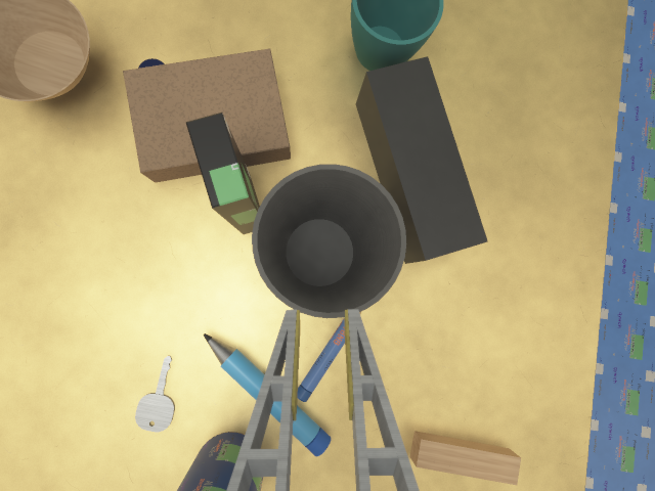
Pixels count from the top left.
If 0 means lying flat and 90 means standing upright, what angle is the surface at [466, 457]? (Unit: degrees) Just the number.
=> 0
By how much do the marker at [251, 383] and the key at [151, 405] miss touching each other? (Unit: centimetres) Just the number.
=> 3.2
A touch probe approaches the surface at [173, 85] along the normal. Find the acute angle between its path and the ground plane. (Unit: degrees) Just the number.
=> 90
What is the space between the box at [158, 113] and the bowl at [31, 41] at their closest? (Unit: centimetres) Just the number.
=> 2.6
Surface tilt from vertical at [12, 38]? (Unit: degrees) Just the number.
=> 34
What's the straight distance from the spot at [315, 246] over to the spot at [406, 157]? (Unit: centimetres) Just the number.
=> 10.1
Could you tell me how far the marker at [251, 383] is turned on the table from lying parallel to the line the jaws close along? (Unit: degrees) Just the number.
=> 43
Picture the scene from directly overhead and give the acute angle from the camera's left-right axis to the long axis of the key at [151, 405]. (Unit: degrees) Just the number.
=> 78
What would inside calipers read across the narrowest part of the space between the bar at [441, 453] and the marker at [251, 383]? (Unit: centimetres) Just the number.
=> 6.7
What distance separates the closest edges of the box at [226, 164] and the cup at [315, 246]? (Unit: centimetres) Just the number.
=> 0.5
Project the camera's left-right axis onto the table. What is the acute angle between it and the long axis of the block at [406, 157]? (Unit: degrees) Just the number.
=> 73
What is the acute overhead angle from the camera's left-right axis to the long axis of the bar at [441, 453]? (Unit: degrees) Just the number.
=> 11
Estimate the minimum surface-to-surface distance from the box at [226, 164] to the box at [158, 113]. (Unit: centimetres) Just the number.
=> 0.6
